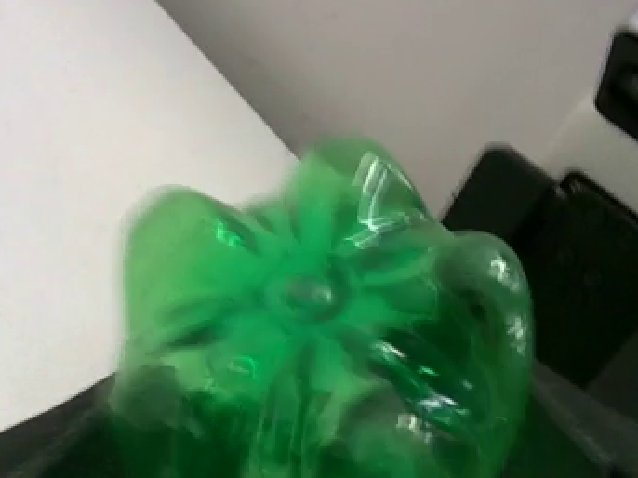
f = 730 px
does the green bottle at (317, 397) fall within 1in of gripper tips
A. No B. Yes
A

